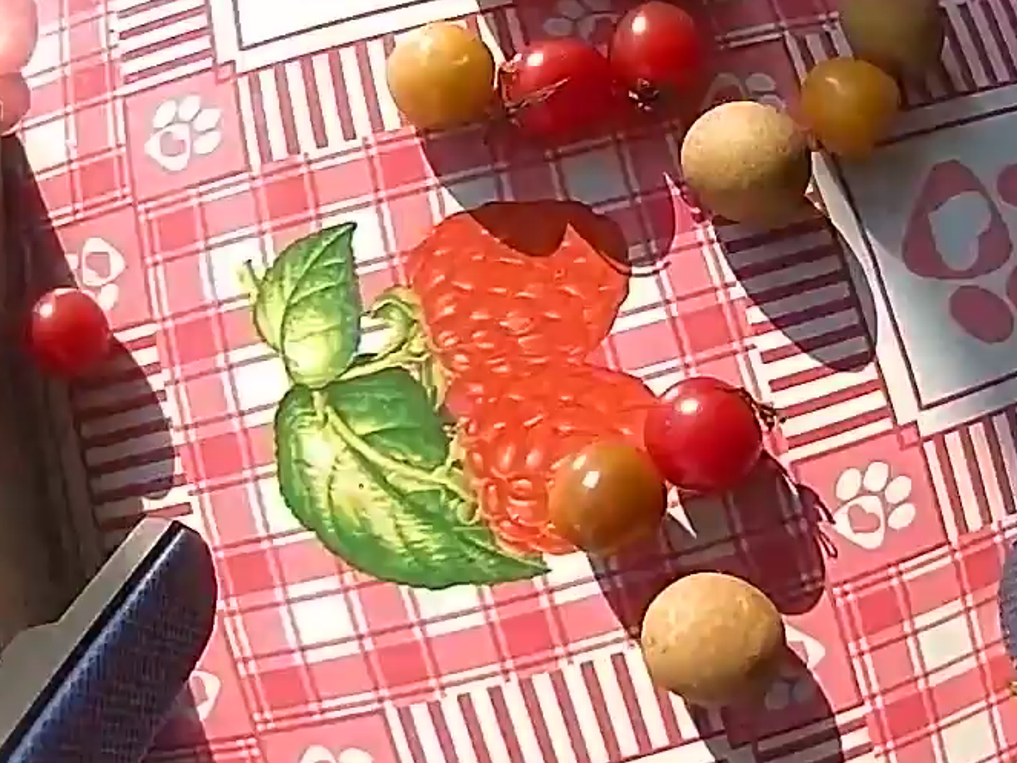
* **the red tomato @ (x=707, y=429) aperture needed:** 2 cm
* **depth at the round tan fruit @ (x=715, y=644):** 16 cm
